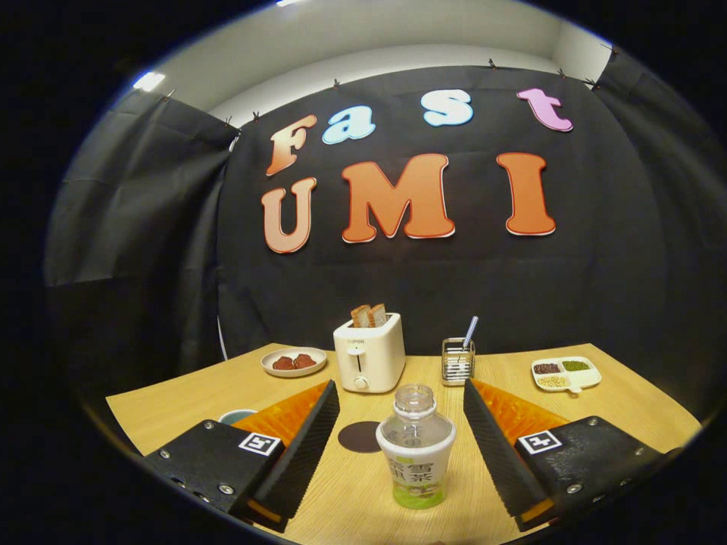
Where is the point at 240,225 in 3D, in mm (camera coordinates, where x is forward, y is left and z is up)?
(976, 544, 233)

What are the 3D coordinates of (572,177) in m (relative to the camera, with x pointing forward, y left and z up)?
(0.462, -0.571, 0.326)

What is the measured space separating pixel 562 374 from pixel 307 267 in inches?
30.78

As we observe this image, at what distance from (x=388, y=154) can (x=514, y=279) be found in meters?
0.560

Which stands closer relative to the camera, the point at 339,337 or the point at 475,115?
the point at 339,337

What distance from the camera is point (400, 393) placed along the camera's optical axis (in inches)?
6.09

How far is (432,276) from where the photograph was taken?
0.636 m

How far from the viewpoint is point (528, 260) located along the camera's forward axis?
20.98 inches

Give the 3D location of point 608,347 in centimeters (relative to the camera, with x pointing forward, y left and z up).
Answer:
(41.7, -69.8, -24.6)

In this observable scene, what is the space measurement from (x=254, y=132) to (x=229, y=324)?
3.704ft

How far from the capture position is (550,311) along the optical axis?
0.510m

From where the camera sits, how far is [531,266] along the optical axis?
53.0 cm

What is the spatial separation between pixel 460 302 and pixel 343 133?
0.770 m

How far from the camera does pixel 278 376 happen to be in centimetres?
54.1

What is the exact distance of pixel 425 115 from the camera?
64.1cm

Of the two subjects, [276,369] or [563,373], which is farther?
[276,369]

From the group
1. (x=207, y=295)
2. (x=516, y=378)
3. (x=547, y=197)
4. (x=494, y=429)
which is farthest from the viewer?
(x=207, y=295)

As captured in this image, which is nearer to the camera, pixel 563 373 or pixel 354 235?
pixel 563 373

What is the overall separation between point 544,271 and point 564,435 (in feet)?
2.015

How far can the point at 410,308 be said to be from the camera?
0.662m

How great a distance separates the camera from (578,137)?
436mm

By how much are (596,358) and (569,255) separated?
1.049ft

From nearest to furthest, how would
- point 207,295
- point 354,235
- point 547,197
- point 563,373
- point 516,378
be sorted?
point 563,373
point 516,378
point 547,197
point 354,235
point 207,295
